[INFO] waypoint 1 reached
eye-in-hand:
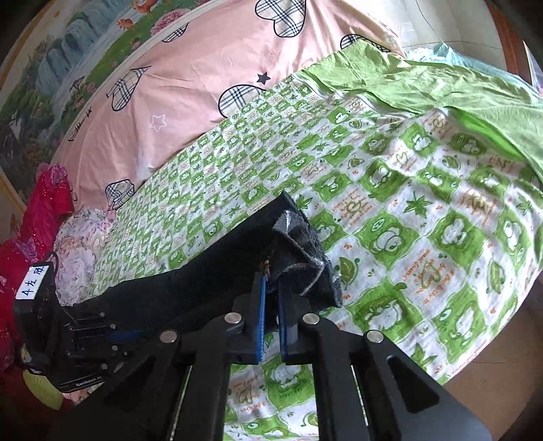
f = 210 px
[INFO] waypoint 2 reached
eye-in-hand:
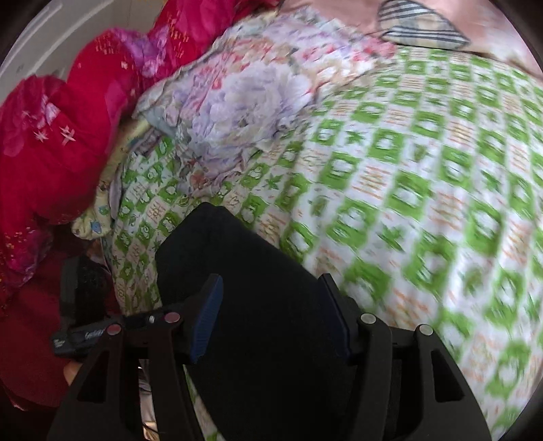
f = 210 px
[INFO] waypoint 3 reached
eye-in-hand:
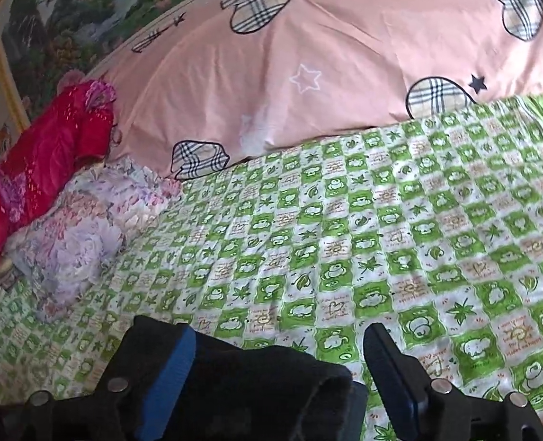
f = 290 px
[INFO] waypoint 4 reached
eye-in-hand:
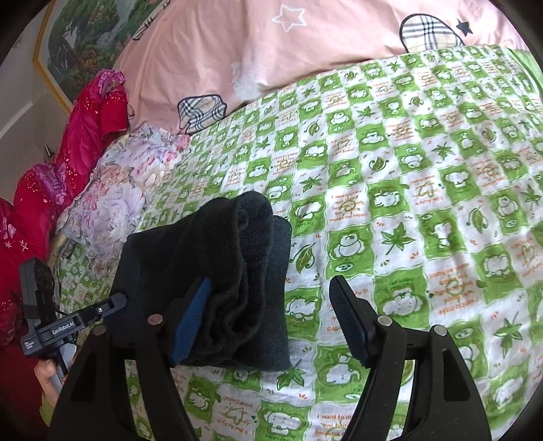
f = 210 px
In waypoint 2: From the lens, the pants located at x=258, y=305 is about 15.8 centimeters away.
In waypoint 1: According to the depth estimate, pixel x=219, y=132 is 56.8 centimeters from the camera.
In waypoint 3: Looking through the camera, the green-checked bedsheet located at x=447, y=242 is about 30.2 centimeters away.
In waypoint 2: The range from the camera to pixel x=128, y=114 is 27.3 centimeters.
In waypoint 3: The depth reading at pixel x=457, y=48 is 43.2 centimeters.
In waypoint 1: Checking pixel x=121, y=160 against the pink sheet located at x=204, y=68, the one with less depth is the pink sheet located at x=204, y=68.
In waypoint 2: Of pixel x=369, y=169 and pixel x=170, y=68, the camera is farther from pixel x=170, y=68.
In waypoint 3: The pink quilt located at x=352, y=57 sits 49.2 centimeters from the camera.
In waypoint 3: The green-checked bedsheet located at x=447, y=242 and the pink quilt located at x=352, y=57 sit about 39.8 centimeters from each other.
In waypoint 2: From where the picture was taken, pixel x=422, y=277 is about 12.2 centimeters away.
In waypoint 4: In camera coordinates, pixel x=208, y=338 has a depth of 9.6 centimeters.
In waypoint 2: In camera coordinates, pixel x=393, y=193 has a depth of 16.5 centimeters.
